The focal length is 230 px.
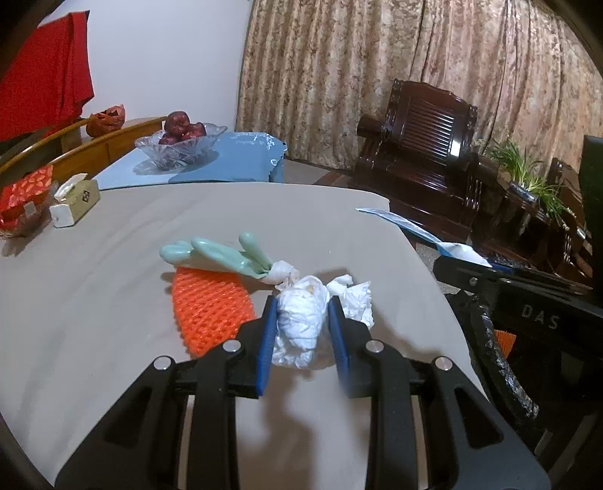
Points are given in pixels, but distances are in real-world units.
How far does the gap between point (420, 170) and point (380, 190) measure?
410mm

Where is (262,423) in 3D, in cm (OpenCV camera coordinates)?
(-3.2, 14.0, 14.2)

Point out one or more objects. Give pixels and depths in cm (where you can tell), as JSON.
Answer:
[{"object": "glass fruit bowl", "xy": [181, 145]}, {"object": "tissue box", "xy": [75, 198]}, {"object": "green rubber glove", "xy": [222, 254], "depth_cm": 20.1}, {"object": "crumpled tissue wad", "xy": [302, 324], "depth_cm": 10.8}, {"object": "orange foam net", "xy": [211, 305]}, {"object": "beige table", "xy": [113, 294], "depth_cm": 20.9}]

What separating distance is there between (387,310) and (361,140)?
6.534ft

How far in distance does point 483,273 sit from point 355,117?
2.10 meters

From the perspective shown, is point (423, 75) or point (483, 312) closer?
point (483, 312)

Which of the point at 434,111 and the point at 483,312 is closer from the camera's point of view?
the point at 483,312

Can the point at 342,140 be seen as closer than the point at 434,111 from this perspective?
No

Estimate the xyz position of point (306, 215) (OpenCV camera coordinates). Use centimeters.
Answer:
(0.6, -5.4, 39.2)

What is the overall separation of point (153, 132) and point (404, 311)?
4.866 ft

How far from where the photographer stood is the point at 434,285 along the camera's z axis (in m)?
0.29

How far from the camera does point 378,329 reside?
0.23 metres

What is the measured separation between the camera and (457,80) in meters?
1.18

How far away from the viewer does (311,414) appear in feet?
0.50

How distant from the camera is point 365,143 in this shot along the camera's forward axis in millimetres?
1238

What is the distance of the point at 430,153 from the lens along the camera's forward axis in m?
1.44

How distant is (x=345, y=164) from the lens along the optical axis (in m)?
2.09

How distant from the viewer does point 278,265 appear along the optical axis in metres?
0.25
